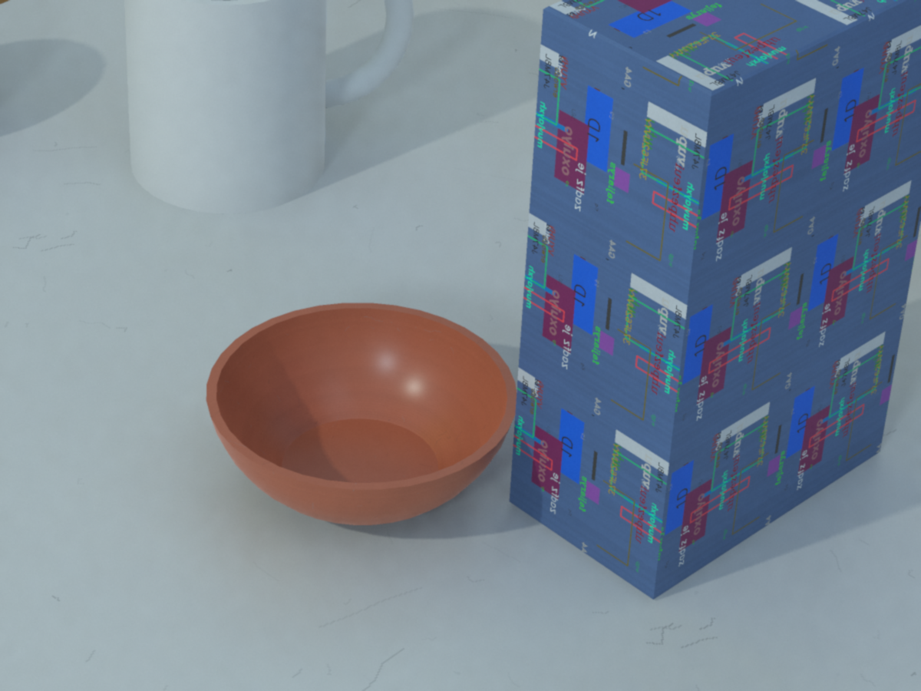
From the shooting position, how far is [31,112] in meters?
0.929

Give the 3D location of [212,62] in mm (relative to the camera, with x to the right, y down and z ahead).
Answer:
(-83, -94, 844)

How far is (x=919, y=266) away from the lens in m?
0.871

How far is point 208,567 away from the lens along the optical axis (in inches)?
28.67

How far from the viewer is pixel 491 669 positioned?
699mm

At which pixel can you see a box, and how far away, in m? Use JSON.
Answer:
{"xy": [711, 267], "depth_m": 0.664}

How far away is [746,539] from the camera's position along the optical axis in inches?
29.47

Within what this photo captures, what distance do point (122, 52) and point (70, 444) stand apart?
242 millimetres

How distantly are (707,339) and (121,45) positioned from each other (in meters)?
0.370

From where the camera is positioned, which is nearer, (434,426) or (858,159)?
(858,159)

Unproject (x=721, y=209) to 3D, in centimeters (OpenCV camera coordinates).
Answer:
(6.7, -3.5, 65.4)

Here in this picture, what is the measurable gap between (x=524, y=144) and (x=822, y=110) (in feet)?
0.878

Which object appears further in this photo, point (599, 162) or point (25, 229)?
point (25, 229)

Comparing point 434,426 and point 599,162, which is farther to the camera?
point 434,426

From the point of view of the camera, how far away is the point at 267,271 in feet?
2.794

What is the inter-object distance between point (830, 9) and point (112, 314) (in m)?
0.277

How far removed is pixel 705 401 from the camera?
2.275 ft

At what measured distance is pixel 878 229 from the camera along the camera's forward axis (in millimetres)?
718
